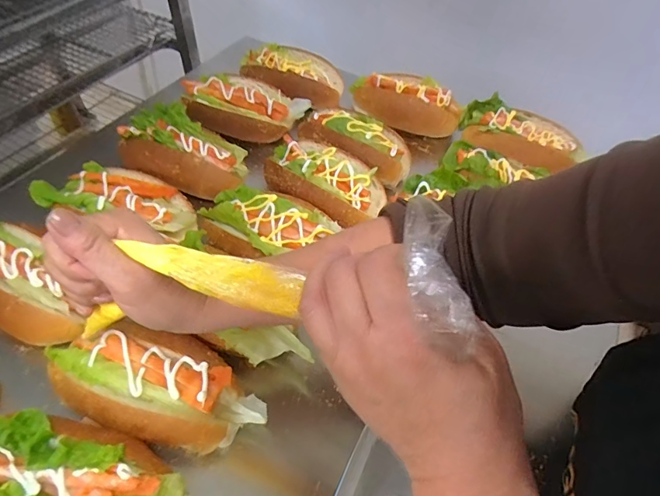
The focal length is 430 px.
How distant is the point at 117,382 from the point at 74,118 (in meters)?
1.09

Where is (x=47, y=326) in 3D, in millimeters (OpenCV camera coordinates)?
(-242, 68, 370)

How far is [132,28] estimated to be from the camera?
82.1 centimetres

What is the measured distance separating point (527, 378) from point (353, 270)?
1.307 ft

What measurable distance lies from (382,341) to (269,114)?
48.0 centimetres

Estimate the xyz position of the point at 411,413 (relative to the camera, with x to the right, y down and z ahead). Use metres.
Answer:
(0.035, 0.072, 0.189)

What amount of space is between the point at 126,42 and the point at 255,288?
2.698 feet

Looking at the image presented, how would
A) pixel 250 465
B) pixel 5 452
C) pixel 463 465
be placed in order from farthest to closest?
1. pixel 250 465
2. pixel 5 452
3. pixel 463 465

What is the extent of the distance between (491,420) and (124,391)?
0.926ft

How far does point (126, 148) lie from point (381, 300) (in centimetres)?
45.8

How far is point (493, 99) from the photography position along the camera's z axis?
24.95 inches

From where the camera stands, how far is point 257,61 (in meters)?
0.66

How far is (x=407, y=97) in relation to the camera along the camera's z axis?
629 mm

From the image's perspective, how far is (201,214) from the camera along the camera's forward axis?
46.8 cm

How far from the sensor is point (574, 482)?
24.1 centimetres

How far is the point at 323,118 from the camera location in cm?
58.0

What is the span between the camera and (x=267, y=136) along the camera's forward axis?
0.58 m

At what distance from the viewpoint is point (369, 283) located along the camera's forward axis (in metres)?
0.20

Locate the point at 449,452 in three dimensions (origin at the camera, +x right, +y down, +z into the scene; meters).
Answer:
(0.052, 0.089, 0.189)

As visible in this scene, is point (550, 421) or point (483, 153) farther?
point (483, 153)

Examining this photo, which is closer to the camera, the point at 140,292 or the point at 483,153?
the point at 140,292

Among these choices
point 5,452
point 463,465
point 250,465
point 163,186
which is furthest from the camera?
point 250,465
